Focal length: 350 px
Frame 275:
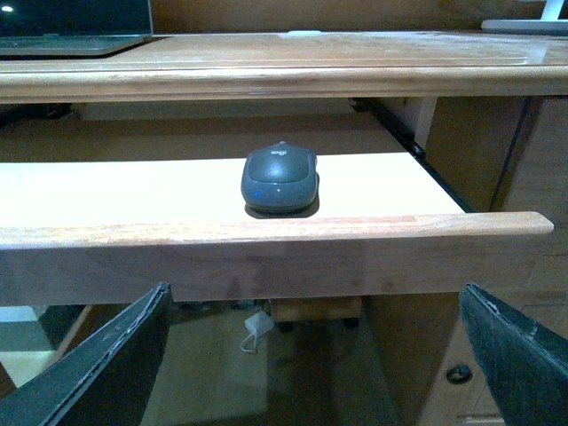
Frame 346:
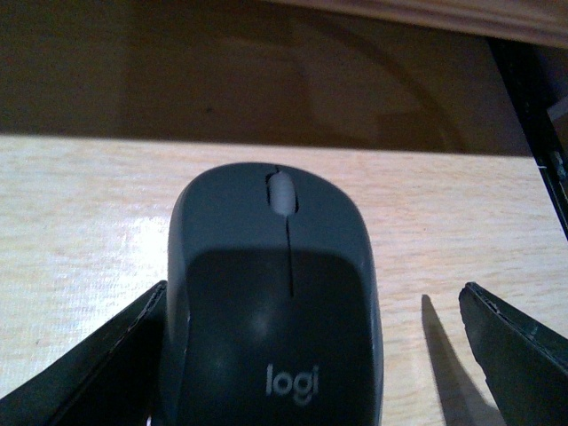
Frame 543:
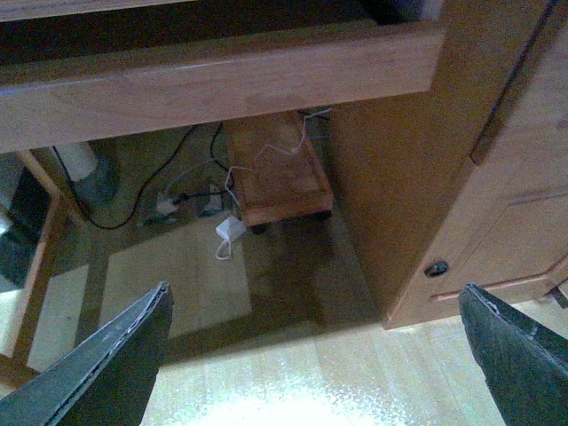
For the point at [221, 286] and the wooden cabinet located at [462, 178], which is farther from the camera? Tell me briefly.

Farther: the point at [221, 286]

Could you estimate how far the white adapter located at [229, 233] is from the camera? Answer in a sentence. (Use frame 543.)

The depth is 39.5 inches.

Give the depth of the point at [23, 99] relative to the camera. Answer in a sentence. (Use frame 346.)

The depth is 4.5 inches.

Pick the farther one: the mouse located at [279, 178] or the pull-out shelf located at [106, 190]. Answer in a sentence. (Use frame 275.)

The pull-out shelf is deeper.

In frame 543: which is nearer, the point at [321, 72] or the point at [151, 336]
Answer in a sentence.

I'd say the point at [151, 336].

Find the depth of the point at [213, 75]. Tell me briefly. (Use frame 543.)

About 9.8 inches from the camera.

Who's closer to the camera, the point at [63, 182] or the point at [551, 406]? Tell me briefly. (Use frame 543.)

The point at [551, 406].

